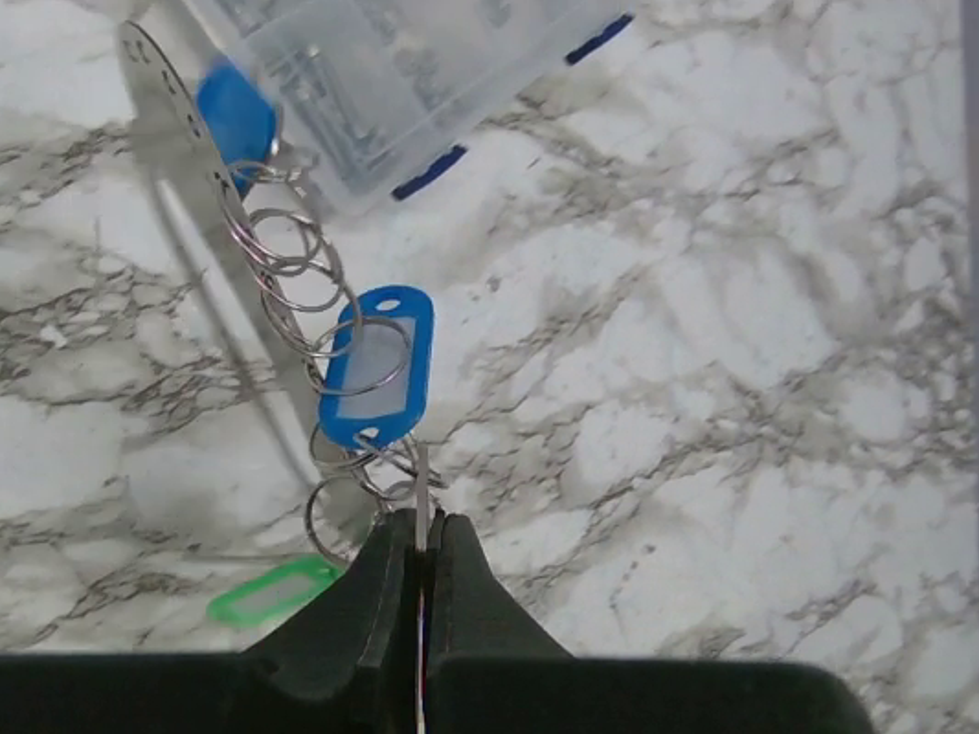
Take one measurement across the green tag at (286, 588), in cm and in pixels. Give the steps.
Physical span ≈ 4.9 cm
Edge pixels: (220, 621), (334, 565)
Apparent span = √((334 - 220)² + (621 - 565)²) = 127 px
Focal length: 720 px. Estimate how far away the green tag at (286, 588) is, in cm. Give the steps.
Distance = focal length × physical span / apparent span = 720 × 4.9 / 127 = 27.8 cm
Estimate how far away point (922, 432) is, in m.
0.536
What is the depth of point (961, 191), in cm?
55.9
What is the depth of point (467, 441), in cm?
33.3
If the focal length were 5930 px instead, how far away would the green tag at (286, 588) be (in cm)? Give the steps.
Distance = focal length × physical span / apparent span = 5930 × 4.9 / 127 = 228.8 cm
